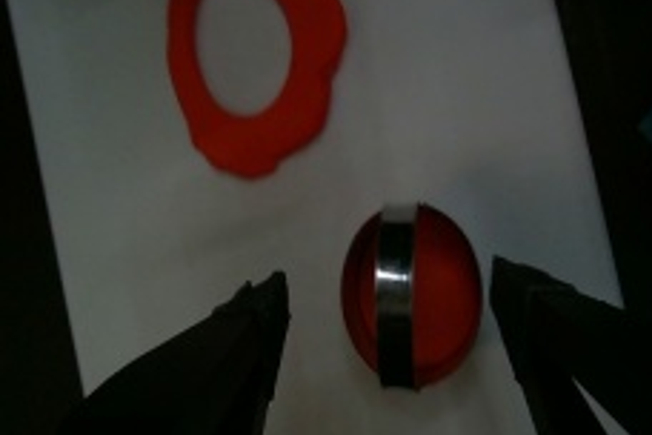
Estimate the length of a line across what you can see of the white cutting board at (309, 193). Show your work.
Actual size ≈ 26.8 cm
Endpoints: (59, 244), (580, 139)
Size in pixels = √((580 - 59)² + (244 - 139)²) = 531 px
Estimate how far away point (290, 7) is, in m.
0.211
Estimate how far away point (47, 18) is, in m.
0.244
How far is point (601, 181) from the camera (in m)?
0.189
